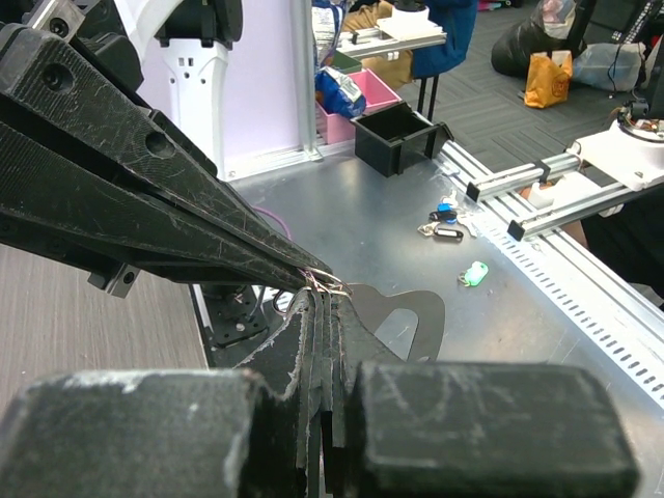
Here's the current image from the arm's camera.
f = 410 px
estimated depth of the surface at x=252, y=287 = 594 millimeters.
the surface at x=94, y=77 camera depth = 118 millimeters.
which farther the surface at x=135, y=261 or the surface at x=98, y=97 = The surface at x=135, y=261.
